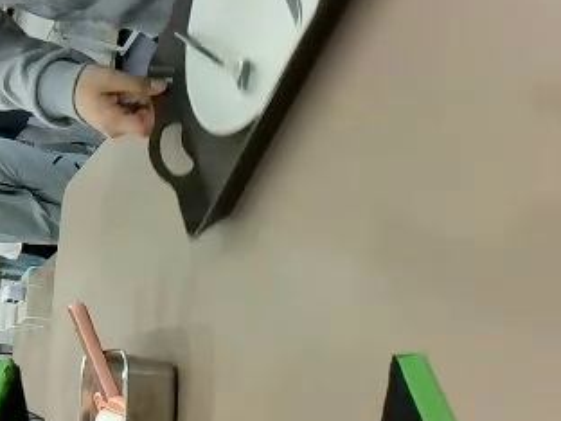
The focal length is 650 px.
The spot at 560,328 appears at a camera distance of 10.6 in.
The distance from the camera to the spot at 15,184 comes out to 73.3 in.
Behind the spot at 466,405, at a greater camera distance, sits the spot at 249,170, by 9.4 in.
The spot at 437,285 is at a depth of 13.5 in.
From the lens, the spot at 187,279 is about 25.3 in away.
